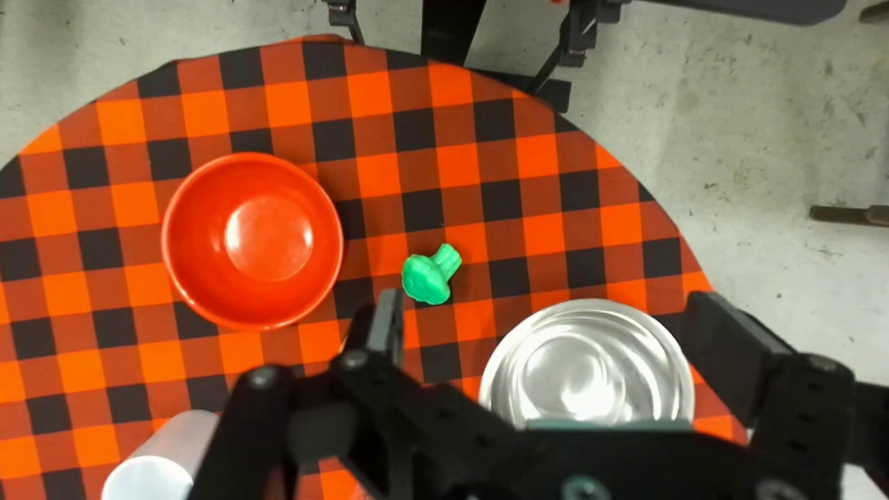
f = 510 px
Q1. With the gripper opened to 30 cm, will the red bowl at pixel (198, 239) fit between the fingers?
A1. yes

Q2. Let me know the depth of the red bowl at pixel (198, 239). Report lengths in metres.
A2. 0.484 m

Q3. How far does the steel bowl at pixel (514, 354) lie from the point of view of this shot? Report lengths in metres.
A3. 0.476 m

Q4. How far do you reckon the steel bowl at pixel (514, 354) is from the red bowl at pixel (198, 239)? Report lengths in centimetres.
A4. 31.8 cm

